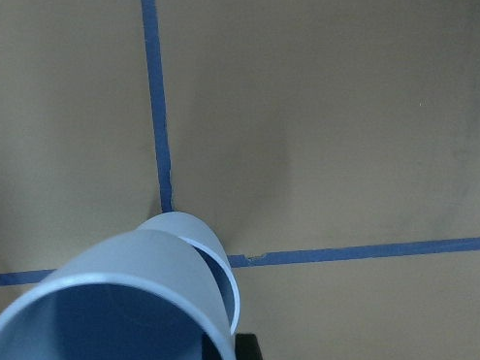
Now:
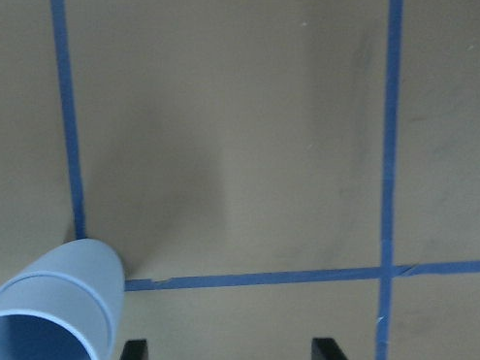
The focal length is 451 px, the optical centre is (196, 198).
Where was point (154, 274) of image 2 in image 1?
[248, 249]
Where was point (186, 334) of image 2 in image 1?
[281, 315]
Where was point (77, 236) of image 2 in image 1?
[163, 209]
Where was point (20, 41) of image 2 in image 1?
out of view
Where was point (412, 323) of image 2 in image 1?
out of view
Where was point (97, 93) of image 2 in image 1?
[188, 51]
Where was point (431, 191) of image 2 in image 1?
out of view
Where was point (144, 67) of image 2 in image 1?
[241, 20]
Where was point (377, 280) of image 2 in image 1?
out of view
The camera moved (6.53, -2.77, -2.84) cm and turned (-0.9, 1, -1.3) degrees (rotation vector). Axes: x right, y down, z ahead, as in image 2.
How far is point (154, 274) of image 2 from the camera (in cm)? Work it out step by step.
Match in image 1: (248, 249)
Lens distortion: small
Corrected for the turn = (248, 249) rotated by (0.9, -1, 1.3) degrees = (239, 243)
Parallax in x = 239 - 154 = 85 px
Pixels from centre = 239 - 196 = 43 px
Depth = (focal length * move right - pixels from centre * move ahead) / parallax = (451 * 6.53 - 43 * (-2.84)) / 85 = (2945.03 - (-122.12)) / 85 = 3067.15 / 85 = 36.1 cm
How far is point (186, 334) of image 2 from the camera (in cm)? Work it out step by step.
Match in image 1: (281, 315)
Lens distortion: small
Corrected for the turn = (281, 315) rotated by (0.9, -1, 1.3) degrees = (270, 309)
Parallax in x = 270 - 186 = 84 px
Pixels from centre = 270 - 196 = 74 px
Depth = (focal length * move right - pixels from centre * move ahead) / parallax = (451 * 6.53 - 74 * (-2.84)) / 84 = (2945.03 - (-210.16)) / 84 = 3155.19 / 84 = 37.6 cm
